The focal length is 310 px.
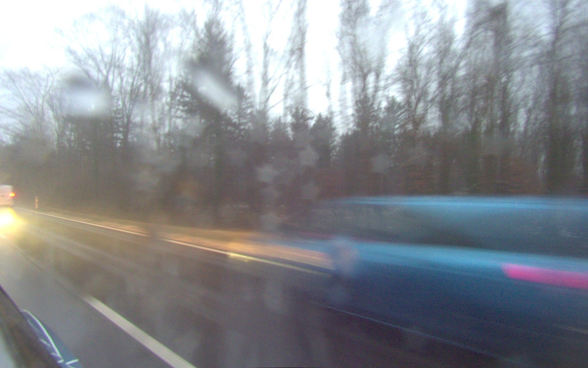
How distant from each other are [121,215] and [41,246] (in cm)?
2261

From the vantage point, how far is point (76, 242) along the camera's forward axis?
360 inches

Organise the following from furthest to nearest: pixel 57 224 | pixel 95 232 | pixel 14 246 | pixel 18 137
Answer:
pixel 18 137
pixel 57 224
pixel 95 232
pixel 14 246

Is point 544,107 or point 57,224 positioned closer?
point 57,224

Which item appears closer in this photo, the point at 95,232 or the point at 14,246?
the point at 14,246

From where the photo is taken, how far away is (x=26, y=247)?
7.98m

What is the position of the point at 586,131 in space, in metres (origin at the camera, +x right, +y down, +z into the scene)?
(14.61, -2.46, 15.04)

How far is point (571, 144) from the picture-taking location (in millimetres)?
15202

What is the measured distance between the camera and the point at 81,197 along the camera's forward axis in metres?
39.1

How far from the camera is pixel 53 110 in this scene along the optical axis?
5925cm

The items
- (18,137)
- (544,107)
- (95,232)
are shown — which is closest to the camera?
(95,232)

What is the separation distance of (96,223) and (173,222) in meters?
4.38

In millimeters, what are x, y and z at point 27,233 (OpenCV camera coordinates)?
(-9524, 1770, 11114)

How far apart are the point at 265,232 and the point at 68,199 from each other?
3709cm

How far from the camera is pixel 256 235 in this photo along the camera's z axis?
15708 mm

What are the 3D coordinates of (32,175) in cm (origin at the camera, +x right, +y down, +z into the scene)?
(-4467, -124, 5303)

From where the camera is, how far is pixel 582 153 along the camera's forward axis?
15.1 meters

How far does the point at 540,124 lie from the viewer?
26860 millimetres

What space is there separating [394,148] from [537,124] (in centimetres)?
2140

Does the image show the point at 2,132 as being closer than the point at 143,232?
No

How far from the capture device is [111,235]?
10.7m

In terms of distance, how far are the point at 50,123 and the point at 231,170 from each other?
57438 millimetres

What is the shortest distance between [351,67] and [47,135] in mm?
73297
